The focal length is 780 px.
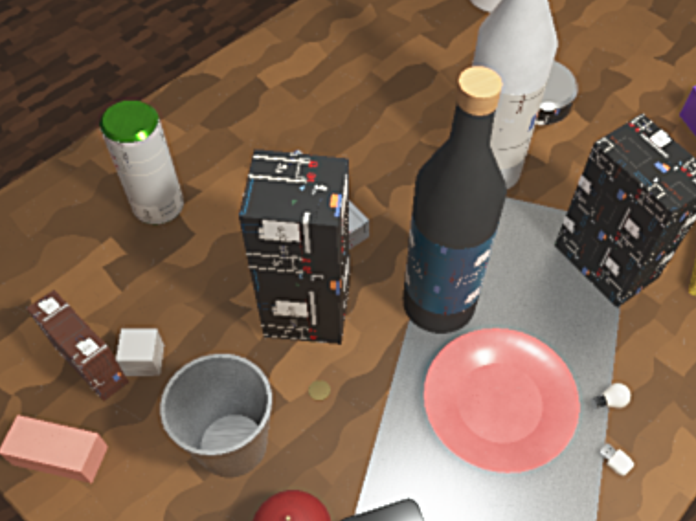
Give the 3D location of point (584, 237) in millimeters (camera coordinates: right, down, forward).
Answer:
(241, -23, 773)

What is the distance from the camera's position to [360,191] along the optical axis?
872mm

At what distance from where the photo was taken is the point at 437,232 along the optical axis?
0.63 meters

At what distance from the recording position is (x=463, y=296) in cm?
71.4

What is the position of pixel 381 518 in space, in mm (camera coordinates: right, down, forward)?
(29, 224, 662)

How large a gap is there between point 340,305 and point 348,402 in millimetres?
98

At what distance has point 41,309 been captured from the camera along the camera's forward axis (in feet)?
2.32

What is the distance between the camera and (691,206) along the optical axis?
671mm

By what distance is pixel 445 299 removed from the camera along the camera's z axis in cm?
71.5

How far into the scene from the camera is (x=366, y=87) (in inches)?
37.85

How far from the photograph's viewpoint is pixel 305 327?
29.25 inches

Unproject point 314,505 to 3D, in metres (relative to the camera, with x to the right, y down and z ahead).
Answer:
(-0.026, 0.199, 0.626)

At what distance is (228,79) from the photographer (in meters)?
0.97
